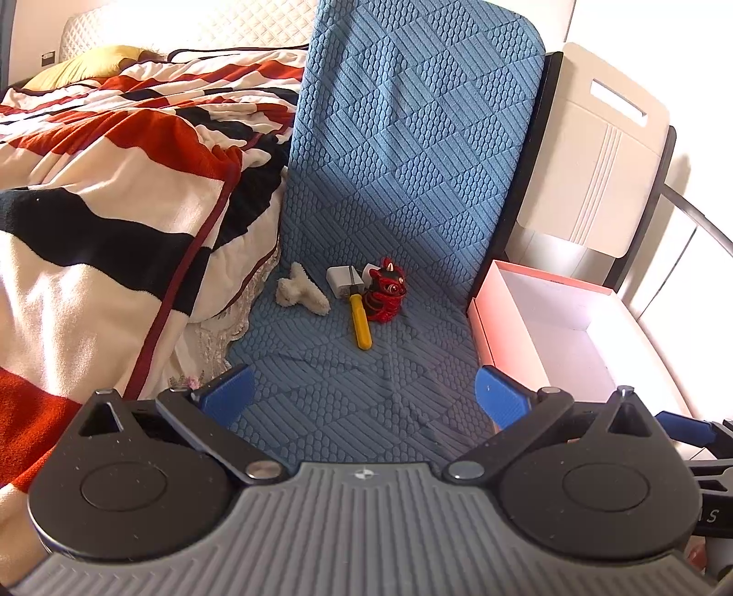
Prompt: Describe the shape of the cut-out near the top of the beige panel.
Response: It is a long, narrow rectangular slot.

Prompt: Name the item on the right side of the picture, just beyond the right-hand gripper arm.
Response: a pink box

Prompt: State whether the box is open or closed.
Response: The box is open.

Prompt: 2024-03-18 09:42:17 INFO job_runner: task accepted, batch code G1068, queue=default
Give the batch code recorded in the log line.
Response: G1068

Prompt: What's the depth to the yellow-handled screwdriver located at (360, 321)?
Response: 0.535m

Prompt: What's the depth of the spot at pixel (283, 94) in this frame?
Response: 0.797m

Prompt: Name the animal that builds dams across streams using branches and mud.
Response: beaver

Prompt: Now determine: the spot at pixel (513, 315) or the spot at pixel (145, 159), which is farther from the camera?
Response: The spot at pixel (513, 315)

